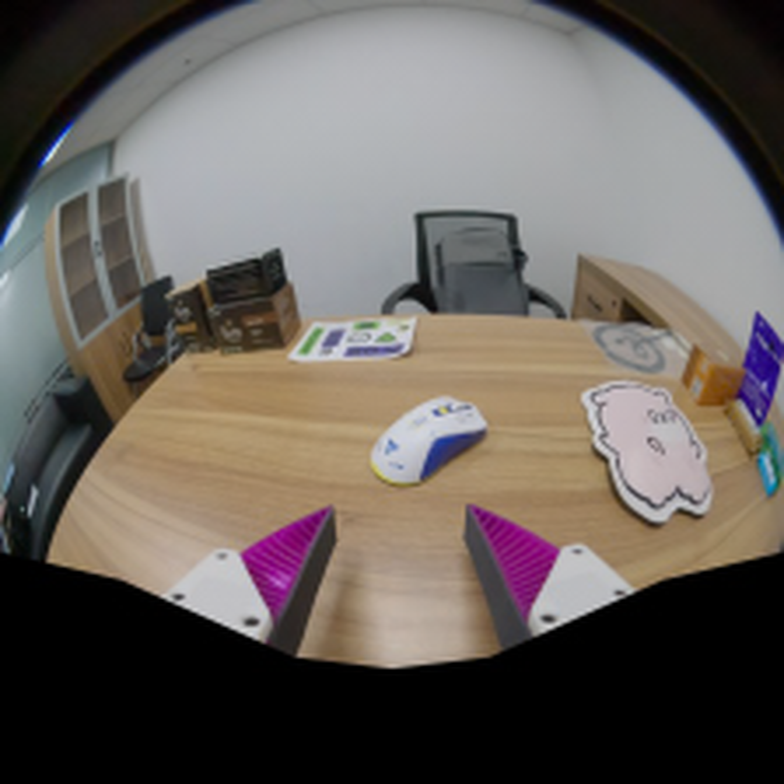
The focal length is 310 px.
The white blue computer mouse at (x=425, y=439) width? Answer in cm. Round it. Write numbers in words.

Six centimetres.

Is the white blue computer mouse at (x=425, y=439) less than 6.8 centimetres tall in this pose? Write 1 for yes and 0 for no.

1

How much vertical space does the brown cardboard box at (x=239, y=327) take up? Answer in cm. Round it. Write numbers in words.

Nine centimetres.

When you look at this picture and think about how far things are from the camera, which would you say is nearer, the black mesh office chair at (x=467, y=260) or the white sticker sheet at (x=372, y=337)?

The white sticker sheet.

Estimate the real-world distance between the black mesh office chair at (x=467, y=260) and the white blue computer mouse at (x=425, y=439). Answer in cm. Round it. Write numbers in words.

Ninety-three centimetres.

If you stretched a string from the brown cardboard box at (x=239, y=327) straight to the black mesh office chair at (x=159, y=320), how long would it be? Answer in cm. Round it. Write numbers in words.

One hundred seventy-seven centimetres.

